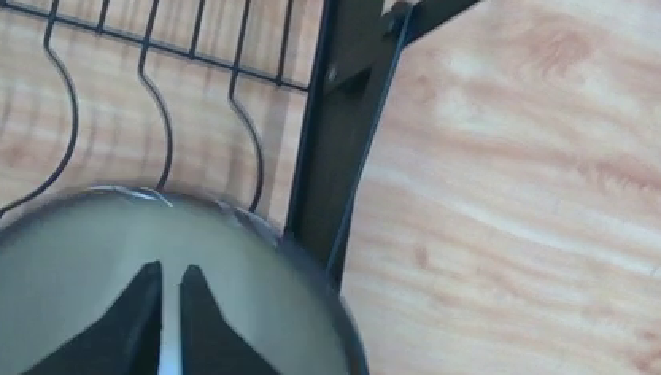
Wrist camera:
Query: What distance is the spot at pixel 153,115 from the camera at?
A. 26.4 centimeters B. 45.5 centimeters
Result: A.
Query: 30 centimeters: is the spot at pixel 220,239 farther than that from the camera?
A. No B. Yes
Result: A.
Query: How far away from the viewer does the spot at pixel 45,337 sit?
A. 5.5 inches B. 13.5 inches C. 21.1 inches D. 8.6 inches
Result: D.
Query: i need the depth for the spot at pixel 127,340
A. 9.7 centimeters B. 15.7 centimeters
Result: A.
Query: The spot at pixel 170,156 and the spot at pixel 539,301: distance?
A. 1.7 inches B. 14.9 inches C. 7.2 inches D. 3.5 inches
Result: C.
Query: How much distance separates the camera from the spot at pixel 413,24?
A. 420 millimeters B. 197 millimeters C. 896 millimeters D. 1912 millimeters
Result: B.
